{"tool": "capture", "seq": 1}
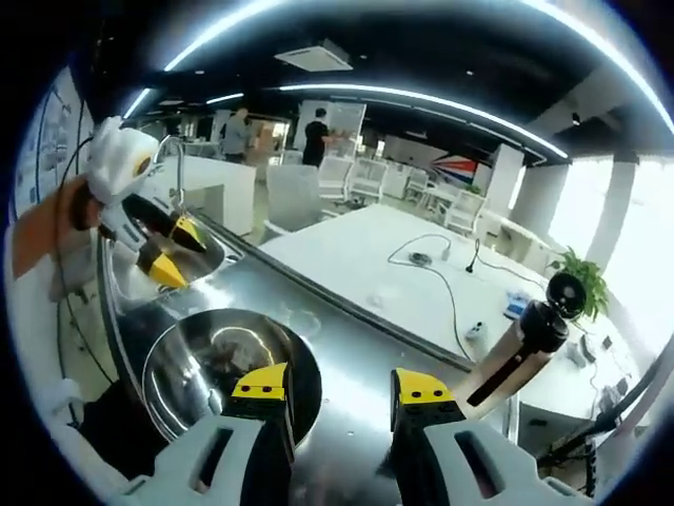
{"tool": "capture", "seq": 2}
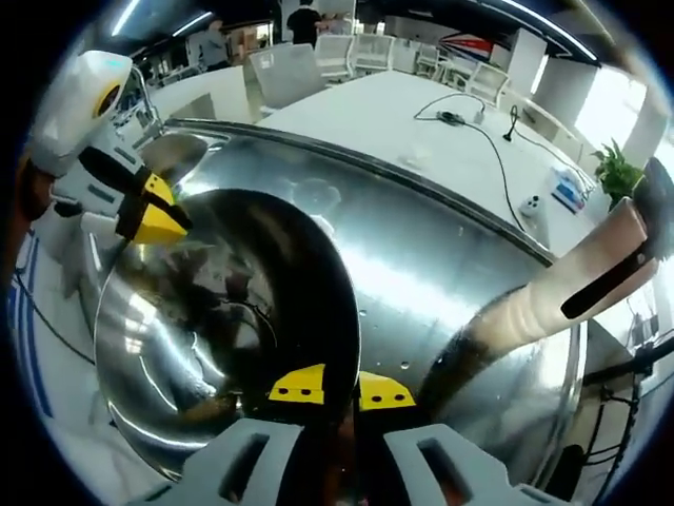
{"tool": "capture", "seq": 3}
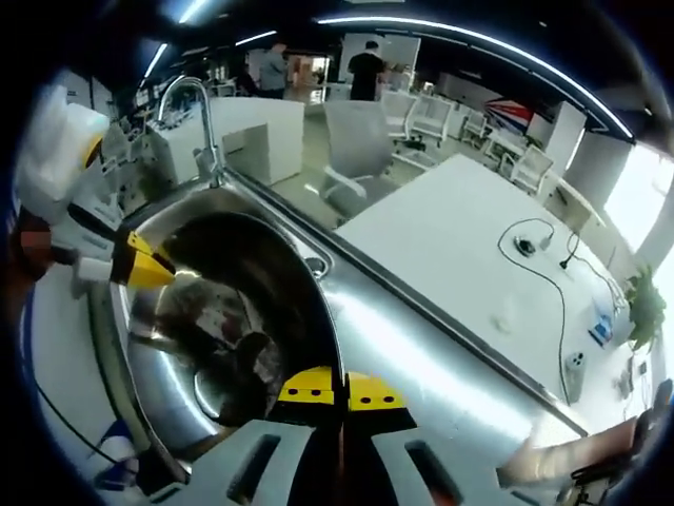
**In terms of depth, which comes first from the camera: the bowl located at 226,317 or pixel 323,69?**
The bowl located at 226,317.

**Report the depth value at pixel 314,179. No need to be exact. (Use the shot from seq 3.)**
2107 mm.

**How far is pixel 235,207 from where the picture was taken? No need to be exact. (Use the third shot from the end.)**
2014 mm.

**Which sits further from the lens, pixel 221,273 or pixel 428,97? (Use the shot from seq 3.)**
Pixel 428,97.

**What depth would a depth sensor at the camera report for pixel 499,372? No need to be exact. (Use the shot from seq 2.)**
168 mm.

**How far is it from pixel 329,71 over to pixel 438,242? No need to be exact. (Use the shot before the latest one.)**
2426 mm.

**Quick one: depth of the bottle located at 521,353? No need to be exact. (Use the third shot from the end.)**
173 mm.

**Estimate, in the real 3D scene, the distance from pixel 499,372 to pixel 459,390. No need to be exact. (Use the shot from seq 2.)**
54 mm.

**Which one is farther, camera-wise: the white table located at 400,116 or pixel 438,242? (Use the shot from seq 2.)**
The white table located at 400,116.

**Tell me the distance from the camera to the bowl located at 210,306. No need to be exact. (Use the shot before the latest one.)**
155 mm.

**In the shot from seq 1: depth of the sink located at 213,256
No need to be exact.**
504 mm.

